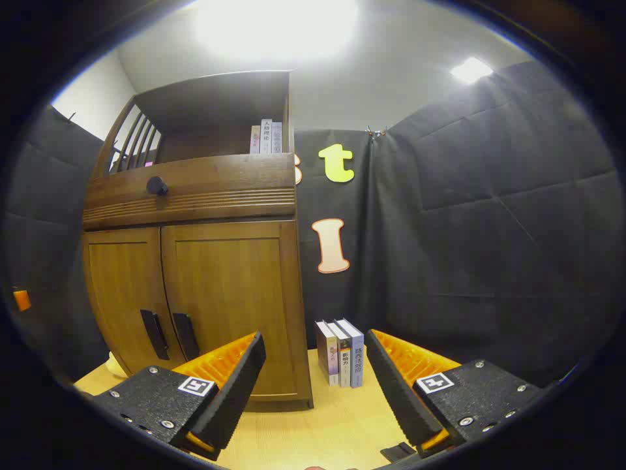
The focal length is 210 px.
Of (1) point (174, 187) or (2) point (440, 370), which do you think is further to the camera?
(1) point (174, 187)

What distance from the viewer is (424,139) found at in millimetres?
722

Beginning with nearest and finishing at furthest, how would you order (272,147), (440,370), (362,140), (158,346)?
(440,370), (158,346), (272,147), (362,140)

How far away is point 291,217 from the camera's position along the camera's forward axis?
0.40 metres

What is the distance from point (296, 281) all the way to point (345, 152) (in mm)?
1068

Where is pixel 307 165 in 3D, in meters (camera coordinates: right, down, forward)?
(-0.033, -0.474, 1.190)

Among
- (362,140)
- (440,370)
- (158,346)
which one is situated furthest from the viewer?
(362,140)

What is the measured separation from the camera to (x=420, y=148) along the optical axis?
745 millimetres

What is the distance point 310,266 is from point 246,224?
2.649ft

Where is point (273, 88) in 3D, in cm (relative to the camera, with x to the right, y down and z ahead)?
(-13.7, -57.5, 54.1)

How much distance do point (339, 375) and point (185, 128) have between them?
124.9 cm

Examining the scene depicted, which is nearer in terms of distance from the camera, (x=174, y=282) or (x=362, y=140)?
(x=174, y=282)

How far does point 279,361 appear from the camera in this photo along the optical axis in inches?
14.77

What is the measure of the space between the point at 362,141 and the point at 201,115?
942mm

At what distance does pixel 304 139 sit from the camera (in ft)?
3.93

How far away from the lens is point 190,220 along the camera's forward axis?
36.5 centimetres

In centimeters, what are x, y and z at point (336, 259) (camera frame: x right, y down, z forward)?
(13.1, 15.2, 112.9)

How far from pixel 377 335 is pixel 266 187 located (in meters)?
0.35

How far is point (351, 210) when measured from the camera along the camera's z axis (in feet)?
3.79

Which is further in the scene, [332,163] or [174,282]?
[332,163]

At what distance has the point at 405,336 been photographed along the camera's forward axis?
710mm

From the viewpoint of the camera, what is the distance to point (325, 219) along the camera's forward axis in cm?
116.1

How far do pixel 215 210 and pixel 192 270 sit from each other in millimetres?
143
